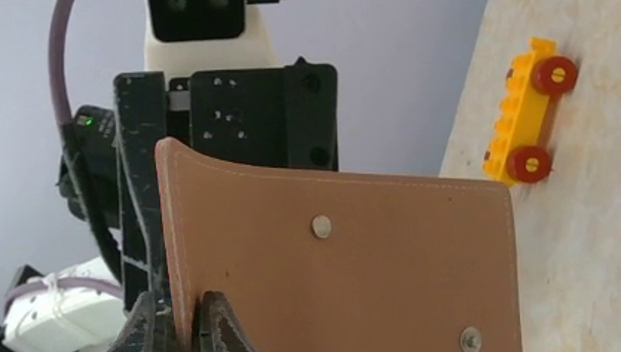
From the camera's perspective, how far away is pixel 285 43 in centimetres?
76.5

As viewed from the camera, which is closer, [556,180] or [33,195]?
[556,180]

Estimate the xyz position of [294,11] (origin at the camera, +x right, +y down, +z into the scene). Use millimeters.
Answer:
(-21, -190, 761)

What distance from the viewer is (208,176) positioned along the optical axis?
0.151 meters

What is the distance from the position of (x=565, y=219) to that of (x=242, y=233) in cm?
34.3

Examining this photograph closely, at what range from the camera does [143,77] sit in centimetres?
25.8

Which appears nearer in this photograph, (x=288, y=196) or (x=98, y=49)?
(x=288, y=196)

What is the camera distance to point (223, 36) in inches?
11.27

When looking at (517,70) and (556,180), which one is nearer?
(556,180)

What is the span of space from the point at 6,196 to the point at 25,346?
13.36 inches

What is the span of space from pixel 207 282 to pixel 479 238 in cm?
9.4

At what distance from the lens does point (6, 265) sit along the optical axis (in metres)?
0.776

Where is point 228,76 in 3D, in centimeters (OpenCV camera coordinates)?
(-3.5, -4.2, 27.0)

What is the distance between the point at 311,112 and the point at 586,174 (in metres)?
0.250

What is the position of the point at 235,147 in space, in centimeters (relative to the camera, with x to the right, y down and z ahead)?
(-3.2, -1.2, 26.9)

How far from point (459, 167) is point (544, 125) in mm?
180

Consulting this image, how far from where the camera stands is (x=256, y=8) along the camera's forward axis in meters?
0.292

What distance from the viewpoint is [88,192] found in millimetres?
345

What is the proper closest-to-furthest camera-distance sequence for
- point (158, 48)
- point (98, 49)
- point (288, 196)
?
point (288, 196)
point (158, 48)
point (98, 49)

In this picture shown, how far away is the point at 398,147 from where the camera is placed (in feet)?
2.596

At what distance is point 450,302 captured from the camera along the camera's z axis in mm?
189

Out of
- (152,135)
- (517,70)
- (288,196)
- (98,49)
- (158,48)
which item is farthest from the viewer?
(98,49)
